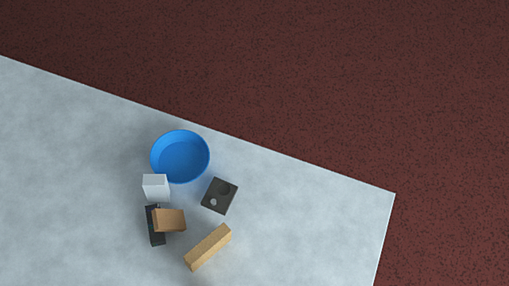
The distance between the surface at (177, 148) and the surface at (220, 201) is 0.177m.
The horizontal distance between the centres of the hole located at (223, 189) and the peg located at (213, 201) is 0.041m.
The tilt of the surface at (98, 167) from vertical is 90°.
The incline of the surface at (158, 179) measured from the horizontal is 0°.
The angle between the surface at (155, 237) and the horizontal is 1°.
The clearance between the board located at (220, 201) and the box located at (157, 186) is 0.073m.
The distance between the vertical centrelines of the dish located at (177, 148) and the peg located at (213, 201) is 0.135m.
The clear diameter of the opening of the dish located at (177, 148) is 0.137m.
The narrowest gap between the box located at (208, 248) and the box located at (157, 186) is 0.137m.
